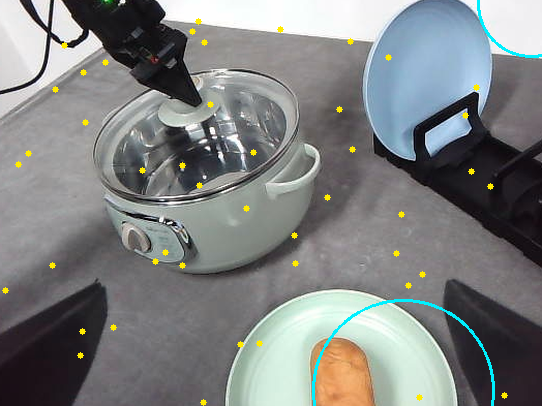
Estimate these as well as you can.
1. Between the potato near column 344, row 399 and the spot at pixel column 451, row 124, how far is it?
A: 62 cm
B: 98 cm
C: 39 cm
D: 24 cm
C: 39 cm
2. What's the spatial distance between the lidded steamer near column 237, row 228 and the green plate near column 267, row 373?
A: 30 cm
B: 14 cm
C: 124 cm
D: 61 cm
B: 14 cm
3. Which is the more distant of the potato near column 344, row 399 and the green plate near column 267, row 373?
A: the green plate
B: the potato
A: the green plate
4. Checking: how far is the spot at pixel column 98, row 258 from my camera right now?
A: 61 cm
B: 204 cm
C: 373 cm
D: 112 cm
A: 61 cm
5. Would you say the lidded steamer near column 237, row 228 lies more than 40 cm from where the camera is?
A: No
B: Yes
B: Yes
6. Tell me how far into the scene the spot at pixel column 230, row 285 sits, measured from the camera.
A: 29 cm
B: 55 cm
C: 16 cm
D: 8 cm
B: 55 cm
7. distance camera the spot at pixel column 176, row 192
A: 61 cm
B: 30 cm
A: 61 cm
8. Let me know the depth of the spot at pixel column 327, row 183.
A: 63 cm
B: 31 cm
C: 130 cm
A: 63 cm
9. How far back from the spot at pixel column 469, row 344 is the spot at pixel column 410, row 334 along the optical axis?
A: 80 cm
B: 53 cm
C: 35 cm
C: 35 cm
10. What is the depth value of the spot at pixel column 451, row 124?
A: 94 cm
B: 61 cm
B: 61 cm
